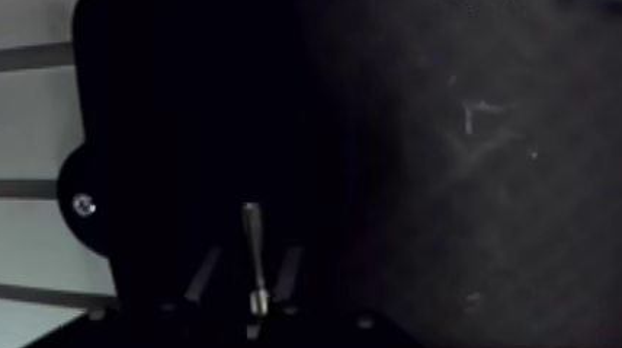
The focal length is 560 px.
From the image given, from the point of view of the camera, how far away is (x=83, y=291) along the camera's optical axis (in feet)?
0.685

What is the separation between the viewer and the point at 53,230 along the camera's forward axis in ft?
0.655

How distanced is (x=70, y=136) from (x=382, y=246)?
11.4 cm

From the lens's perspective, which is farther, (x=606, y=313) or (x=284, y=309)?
(x=606, y=313)

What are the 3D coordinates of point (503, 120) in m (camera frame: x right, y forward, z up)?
(0.057, 0.159, 0.017)

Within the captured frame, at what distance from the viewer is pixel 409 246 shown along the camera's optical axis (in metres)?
0.179

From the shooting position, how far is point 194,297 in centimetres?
14.0

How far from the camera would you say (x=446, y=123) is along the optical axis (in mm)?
162

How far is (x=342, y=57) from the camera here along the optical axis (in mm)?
157

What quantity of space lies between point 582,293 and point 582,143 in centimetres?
5.7

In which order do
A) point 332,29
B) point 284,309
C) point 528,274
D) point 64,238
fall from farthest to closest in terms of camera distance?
point 64,238 > point 528,274 > point 332,29 > point 284,309

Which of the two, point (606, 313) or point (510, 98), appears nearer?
point (510, 98)

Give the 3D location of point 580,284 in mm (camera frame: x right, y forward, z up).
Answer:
(94, 177, -38)

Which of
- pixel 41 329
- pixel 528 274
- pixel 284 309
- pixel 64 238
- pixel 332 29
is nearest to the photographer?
pixel 284 309

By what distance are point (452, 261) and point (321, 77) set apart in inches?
2.91

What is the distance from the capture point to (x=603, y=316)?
18.0 centimetres

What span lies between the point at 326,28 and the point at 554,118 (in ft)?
0.240

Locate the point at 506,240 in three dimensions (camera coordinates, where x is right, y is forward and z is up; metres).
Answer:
(0.064, 0.174, -0.022)

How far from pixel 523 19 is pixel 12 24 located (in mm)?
165

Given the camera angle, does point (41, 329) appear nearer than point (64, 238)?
No

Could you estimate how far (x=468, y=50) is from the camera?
0.153 meters

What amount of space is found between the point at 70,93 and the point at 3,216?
0.065 meters

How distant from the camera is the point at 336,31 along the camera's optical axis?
6.08 inches
